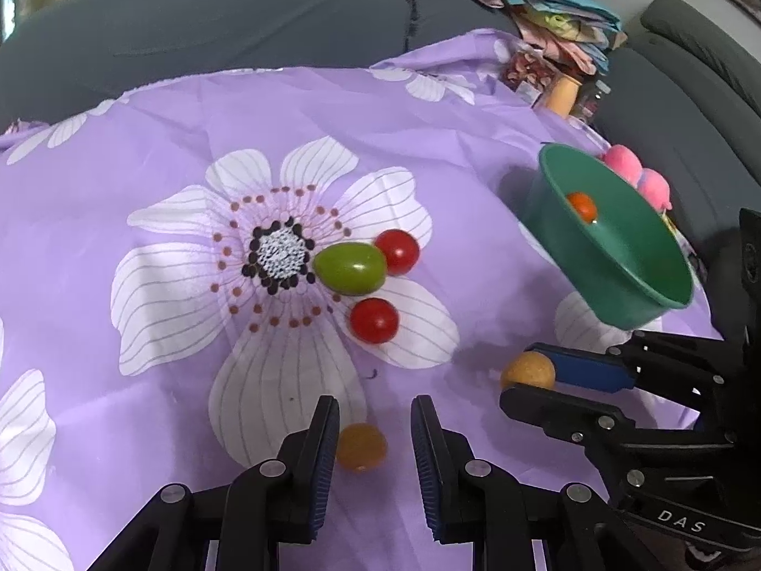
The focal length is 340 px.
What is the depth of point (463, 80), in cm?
53.1
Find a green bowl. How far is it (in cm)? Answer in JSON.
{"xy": [619, 247], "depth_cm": 32.8}
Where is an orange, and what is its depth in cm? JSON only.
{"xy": [362, 448], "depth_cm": 15.2}
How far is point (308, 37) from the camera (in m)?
0.399
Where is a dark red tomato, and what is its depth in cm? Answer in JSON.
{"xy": [374, 321], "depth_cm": 19.3}
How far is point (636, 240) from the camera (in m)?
0.311
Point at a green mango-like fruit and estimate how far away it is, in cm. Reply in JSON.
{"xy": [350, 269], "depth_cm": 20.2}
